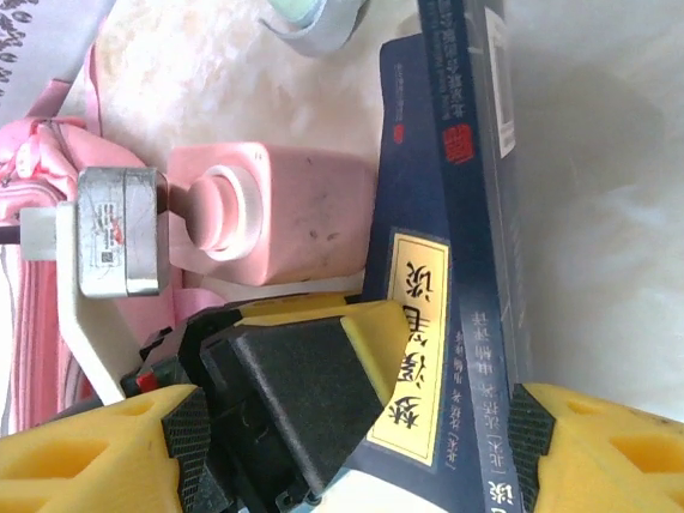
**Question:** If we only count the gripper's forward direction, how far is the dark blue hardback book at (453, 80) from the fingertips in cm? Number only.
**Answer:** 5.2

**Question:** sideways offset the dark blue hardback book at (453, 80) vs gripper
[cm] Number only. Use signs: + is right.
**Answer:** 2.4

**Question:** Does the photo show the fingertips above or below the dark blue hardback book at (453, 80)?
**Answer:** below

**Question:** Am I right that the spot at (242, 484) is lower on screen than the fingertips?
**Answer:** yes

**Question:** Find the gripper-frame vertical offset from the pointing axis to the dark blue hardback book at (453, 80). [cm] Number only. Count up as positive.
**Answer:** 5.5

